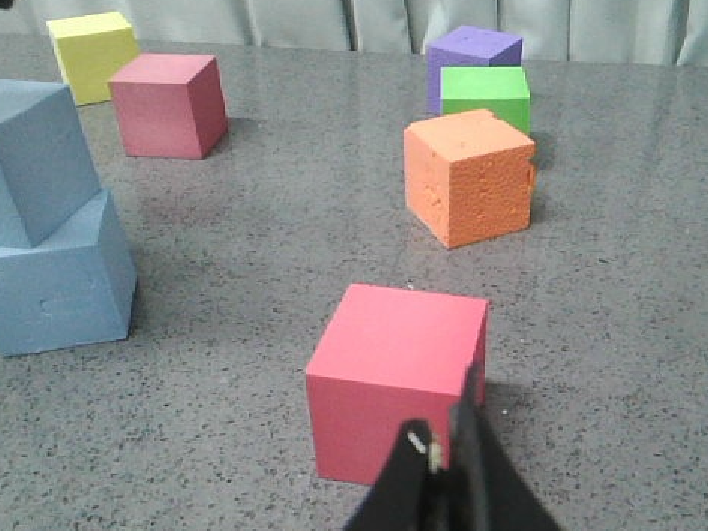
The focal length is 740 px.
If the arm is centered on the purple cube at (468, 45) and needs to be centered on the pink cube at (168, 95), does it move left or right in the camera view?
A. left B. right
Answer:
A
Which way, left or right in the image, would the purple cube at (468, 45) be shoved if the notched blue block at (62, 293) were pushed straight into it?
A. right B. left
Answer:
A
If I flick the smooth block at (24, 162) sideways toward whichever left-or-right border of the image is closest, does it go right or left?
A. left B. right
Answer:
A
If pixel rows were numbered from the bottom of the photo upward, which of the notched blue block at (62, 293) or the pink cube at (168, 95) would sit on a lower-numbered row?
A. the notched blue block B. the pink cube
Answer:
A
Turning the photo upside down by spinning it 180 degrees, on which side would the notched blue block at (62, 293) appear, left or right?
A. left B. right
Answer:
B
